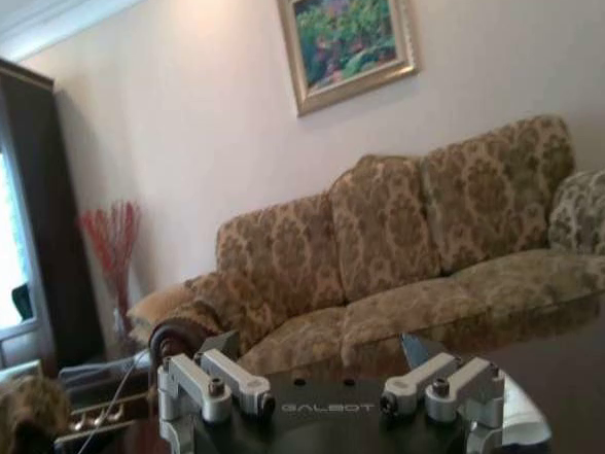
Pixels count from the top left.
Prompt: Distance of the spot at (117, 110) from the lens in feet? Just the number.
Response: 8.4

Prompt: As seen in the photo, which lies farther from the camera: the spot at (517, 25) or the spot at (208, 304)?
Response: spot at (517, 25)

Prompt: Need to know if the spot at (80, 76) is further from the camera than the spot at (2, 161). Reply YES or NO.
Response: YES.

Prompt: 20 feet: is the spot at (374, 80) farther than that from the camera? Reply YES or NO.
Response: NO.

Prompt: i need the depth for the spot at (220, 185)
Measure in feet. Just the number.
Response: 8.0

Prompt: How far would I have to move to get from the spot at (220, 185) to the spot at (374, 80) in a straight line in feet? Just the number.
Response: 3.9

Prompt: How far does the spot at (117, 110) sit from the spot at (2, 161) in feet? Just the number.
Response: 2.5

